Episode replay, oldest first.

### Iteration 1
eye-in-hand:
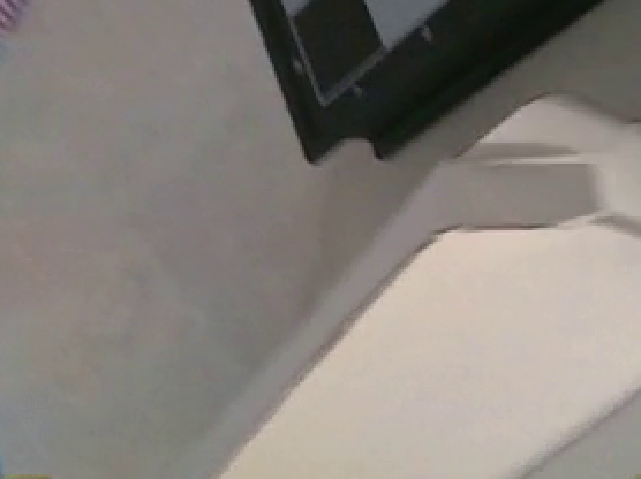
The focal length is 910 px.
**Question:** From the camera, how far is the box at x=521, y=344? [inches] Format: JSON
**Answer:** {"answer_in": 10.5}

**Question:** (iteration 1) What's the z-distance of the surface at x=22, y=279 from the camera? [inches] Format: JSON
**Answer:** {"answer_in": 27.4}

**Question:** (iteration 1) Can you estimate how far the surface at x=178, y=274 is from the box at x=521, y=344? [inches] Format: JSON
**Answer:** {"answer_in": 11.6}


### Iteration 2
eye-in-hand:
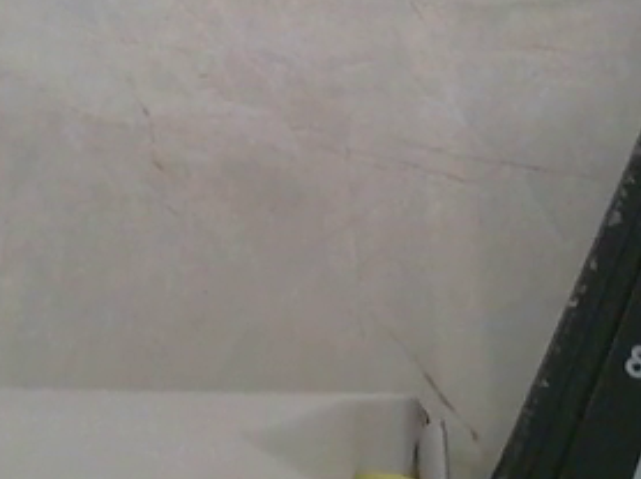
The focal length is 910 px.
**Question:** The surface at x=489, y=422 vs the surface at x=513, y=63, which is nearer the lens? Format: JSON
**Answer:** {"answer": "surface at x=489, y=422"}


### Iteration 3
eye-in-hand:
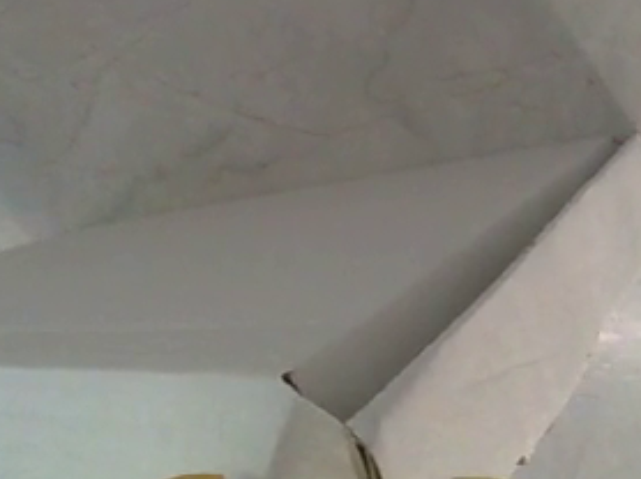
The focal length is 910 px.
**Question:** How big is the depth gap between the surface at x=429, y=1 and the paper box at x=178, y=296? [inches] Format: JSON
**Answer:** {"answer_in": 2.5}

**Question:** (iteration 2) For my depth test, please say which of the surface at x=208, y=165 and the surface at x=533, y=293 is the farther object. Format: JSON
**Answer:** {"answer": "surface at x=208, y=165"}

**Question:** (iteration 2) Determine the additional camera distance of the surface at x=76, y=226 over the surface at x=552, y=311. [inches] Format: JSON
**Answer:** {"answer_in": 1.3}

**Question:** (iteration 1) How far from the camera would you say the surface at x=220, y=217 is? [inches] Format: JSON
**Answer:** {"answer_in": 19.3}

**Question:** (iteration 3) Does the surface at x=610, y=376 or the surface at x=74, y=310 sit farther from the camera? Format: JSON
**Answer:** {"answer": "surface at x=610, y=376"}

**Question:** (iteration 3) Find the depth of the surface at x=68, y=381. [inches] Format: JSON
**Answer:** {"answer_in": 4.6}

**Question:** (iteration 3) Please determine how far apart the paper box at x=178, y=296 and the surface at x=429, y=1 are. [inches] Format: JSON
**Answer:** {"answer_in": 4.1}

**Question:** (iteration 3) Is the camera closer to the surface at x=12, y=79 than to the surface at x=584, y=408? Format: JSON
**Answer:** {"answer": false}

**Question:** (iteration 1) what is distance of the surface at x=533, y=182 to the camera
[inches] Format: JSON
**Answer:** {"answer_in": 7.8}

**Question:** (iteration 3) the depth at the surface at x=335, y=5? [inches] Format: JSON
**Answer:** {"answer_in": 8.9}

